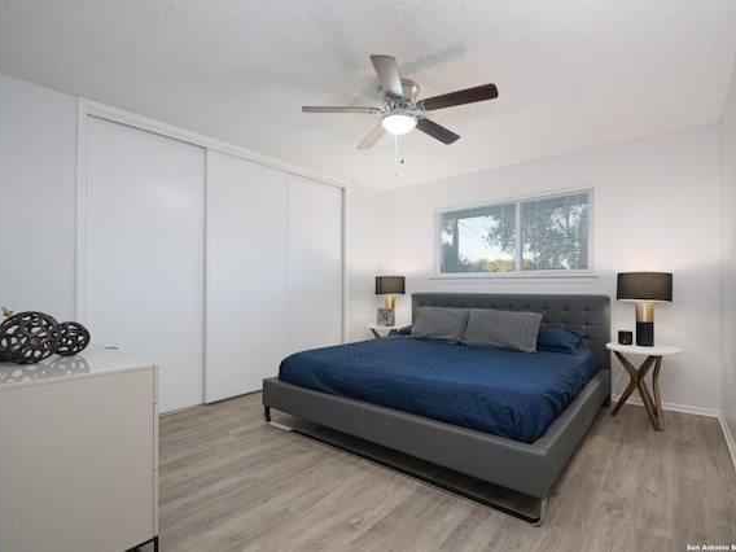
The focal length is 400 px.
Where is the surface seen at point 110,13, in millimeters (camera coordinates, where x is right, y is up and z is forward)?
(-1337, 1368, 2129)

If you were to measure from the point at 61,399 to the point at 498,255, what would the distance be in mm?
4026

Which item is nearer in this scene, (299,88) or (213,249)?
(299,88)

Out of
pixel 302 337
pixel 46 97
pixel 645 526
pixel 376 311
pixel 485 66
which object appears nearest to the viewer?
pixel 645 526

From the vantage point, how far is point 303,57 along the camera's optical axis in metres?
2.43

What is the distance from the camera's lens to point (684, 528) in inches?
70.4

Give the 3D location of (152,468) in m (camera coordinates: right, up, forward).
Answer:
(-0.91, -0.82, 1.73)

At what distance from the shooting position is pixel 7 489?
1426mm

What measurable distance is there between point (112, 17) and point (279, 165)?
2253 millimetres

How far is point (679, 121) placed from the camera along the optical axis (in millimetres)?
3169

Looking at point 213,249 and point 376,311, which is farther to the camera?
point 376,311

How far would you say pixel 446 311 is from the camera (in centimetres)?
410

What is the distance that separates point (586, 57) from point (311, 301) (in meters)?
3.53

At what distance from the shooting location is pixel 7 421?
4.69 feet

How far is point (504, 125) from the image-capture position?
3287 mm

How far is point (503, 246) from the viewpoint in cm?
446

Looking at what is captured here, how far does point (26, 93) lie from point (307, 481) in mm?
3190

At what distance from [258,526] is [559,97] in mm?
3254

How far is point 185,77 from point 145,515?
2551mm

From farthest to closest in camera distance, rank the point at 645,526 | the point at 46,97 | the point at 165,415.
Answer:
the point at 165,415
the point at 46,97
the point at 645,526

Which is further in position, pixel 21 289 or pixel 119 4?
pixel 21 289

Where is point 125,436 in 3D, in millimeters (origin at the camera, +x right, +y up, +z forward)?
(-991, -655, 1669)

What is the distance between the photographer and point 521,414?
77.9 inches
